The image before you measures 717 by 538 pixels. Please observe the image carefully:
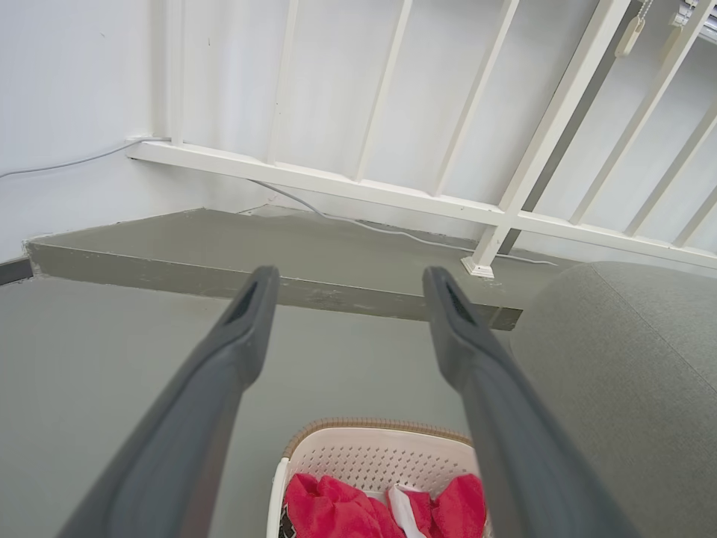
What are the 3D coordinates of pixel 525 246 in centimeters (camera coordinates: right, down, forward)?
(53.3, -7.4, 119.1)

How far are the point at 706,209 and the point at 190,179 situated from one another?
1341mm

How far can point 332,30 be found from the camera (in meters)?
0.82

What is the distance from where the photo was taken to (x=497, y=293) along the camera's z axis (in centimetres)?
92.7

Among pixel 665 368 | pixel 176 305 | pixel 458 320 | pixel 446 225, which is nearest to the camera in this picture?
pixel 458 320

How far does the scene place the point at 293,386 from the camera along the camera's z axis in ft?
2.08

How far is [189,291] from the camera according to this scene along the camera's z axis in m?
0.73

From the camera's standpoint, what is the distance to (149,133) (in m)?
0.69

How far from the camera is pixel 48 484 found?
414 millimetres

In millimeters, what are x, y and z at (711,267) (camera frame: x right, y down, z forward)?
(1034, -3, 1076)

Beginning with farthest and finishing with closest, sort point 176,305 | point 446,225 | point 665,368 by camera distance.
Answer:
point 446,225, point 176,305, point 665,368

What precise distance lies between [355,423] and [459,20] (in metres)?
0.90

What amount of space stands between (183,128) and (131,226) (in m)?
0.24

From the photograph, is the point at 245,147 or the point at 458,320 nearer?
the point at 458,320

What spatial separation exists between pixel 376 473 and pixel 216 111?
76.9 centimetres

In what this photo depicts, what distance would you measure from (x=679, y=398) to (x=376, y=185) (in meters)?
0.61

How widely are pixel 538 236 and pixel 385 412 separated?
825 mm

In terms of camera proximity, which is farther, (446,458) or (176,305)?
(176,305)

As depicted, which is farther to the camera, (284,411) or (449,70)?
(449,70)

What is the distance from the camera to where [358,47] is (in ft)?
2.81

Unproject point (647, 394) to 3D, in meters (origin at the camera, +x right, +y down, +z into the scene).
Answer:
(0.359, 0.157, 0.463)

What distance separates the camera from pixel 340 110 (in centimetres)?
93.6

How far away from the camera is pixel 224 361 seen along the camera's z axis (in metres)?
0.08
